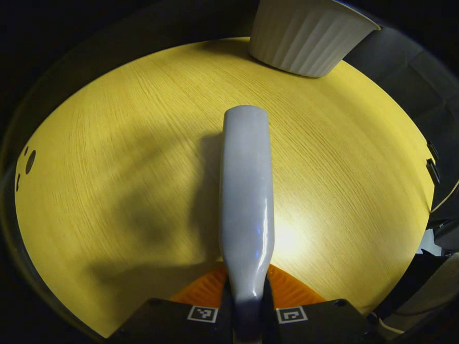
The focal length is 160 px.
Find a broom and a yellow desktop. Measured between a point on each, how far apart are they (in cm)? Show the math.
Broom: at (246, 192), depth ≈ 9.4 cm
Yellow desktop: at (124, 157), depth ≈ 12.8 cm
Gap in the image plane ≈ 12.8 cm
Depth gap = 12.8 − 9.4 = 3.4 cm
Total distance = √(gap in the image plane² + depth gap²) = √(12.8² + 3.4²) = 13.2 cm
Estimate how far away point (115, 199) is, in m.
0.120
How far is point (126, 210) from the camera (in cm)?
12.1
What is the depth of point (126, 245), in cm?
11.5
